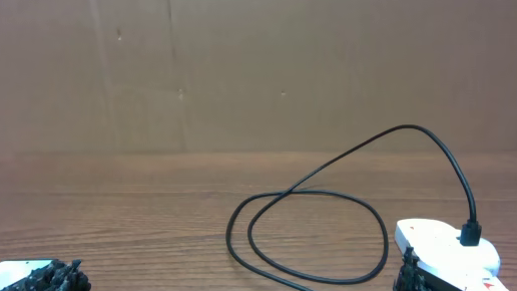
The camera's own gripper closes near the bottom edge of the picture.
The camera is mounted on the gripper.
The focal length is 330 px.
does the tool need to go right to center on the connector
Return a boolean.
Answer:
true
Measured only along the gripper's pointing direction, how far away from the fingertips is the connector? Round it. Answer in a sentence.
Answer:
Projected onto the approach axis, the distance from the fingertips to the connector comes to 16 cm.
